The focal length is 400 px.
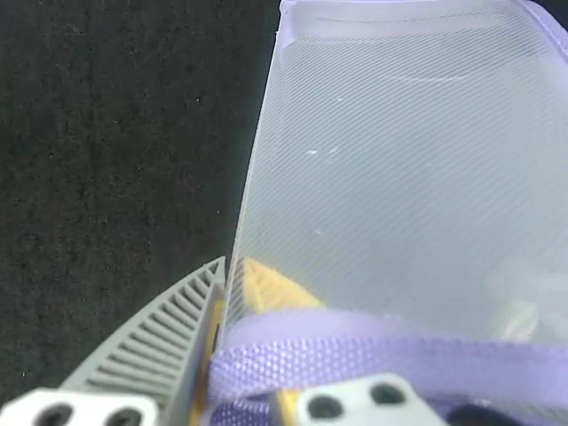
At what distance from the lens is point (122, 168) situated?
0.233 meters

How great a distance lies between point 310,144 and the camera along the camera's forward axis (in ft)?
0.696

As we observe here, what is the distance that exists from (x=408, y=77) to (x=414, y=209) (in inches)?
2.68

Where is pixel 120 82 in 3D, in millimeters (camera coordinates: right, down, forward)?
(-85, -69, 225)

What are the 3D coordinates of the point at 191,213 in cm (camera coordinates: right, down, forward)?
(-4.9, 0.4, 23.8)

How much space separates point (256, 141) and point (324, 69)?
5.2 centimetres

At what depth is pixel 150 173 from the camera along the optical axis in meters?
0.234

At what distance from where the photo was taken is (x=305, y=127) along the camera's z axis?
212 mm

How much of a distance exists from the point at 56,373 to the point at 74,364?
0.013m

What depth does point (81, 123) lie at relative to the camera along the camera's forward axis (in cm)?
22.9

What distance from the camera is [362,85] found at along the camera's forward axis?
21.0cm

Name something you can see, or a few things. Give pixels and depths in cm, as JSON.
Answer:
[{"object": "pouch", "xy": [399, 177], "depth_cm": 21.0}]

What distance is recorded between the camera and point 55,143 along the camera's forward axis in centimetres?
23.1

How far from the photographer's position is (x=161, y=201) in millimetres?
237

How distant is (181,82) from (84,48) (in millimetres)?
55
